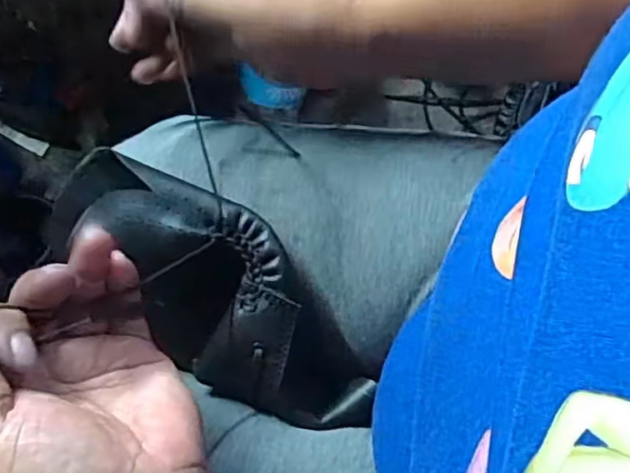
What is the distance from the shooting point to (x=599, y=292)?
0.516 ft

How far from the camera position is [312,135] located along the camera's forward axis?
1.247ft

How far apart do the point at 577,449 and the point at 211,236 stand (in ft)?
0.694

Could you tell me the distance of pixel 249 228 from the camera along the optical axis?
325 millimetres

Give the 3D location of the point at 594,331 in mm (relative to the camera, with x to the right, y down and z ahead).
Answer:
(67, 23, 154)

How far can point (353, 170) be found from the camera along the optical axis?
1.160 feet

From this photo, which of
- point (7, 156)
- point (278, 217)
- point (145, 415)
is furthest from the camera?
point (7, 156)

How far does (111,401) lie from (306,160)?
166mm

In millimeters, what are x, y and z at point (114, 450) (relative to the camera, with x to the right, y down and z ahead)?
(-72, 77, 231)

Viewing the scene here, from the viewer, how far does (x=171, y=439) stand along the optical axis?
0.799 ft

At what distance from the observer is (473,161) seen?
0.357 metres

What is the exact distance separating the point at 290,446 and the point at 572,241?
0.673 feet

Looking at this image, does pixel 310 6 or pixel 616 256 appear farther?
pixel 310 6

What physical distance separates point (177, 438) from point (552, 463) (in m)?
0.145

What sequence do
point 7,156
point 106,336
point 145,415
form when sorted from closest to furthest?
1. point 145,415
2. point 106,336
3. point 7,156

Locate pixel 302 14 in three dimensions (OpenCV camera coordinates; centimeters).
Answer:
(-0.6, -10.7, 31.0)

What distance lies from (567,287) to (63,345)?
0.202 meters

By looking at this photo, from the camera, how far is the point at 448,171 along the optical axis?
353 millimetres

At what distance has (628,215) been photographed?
0.515 feet

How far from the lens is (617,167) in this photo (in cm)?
16.4

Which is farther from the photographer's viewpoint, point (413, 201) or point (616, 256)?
point (413, 201)

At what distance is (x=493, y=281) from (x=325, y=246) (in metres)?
0.131

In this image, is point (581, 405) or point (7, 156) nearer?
point (581, 405)
